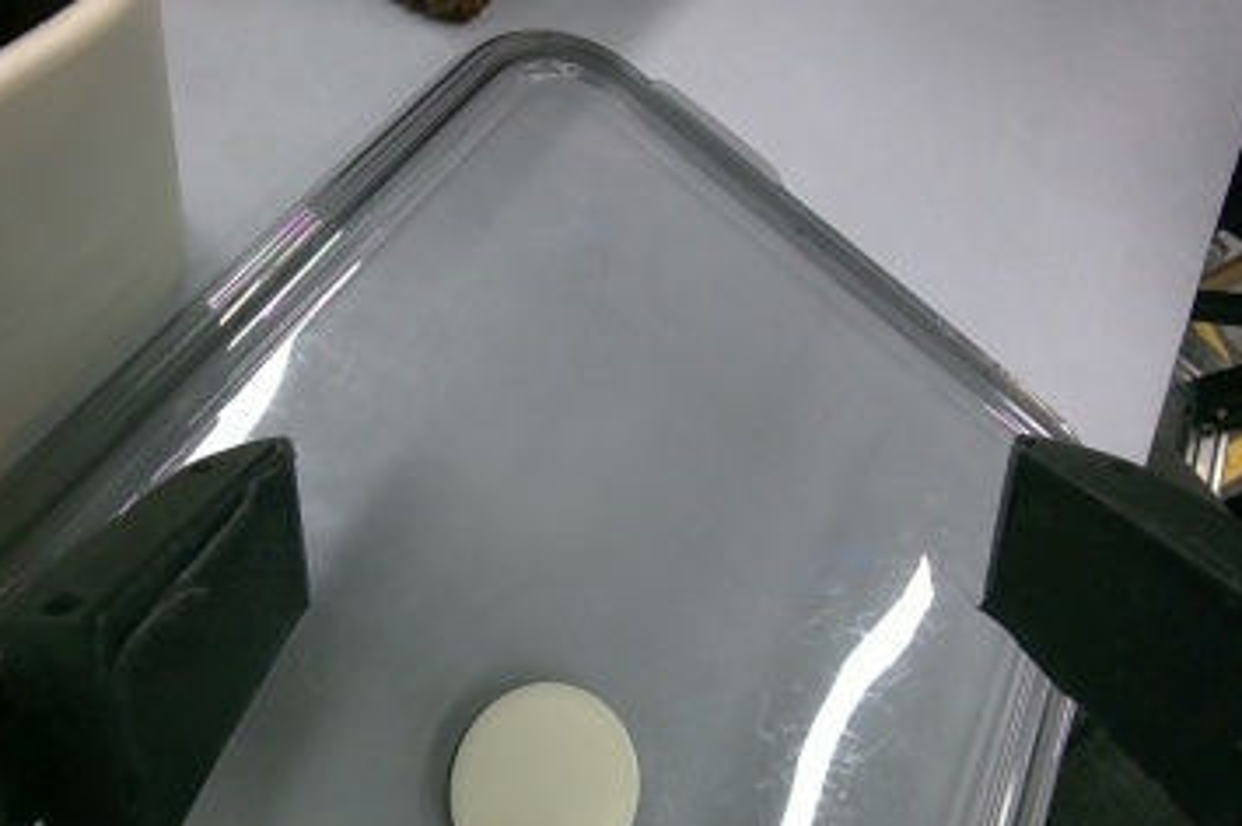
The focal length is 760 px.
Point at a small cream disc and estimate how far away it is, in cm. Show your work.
Location: (547, 782)
Edge pixels: (456, 761), (634, 761)
Size in the image = 634 - 456 = 178 px
Physical size: about 3.3 cm
Depth = focal length * physical size / size in the image = 760 * 3.3 / 178 = 14.1 cm
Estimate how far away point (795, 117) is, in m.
0.21
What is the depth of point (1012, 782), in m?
0.17
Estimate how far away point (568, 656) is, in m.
0.15
